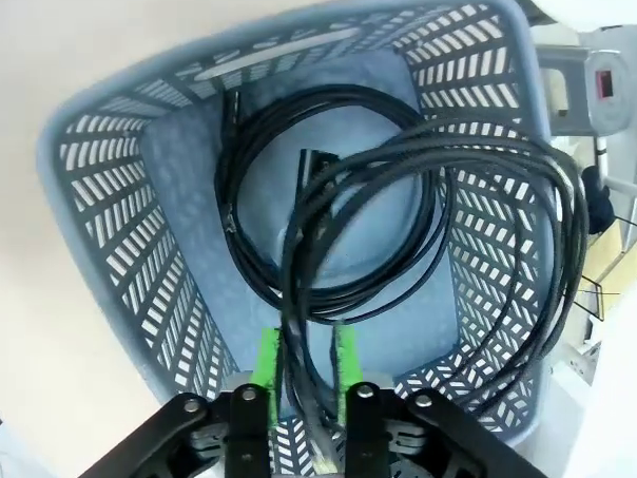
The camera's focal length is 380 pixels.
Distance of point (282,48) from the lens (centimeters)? 15.7 cm.
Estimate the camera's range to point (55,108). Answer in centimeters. 21.4 cm.
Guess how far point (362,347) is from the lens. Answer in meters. 0.323 m.
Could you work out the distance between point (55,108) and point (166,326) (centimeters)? 17.8 cm.
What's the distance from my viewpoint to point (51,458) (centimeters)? 30.7 cm.
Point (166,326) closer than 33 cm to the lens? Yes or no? Yes.
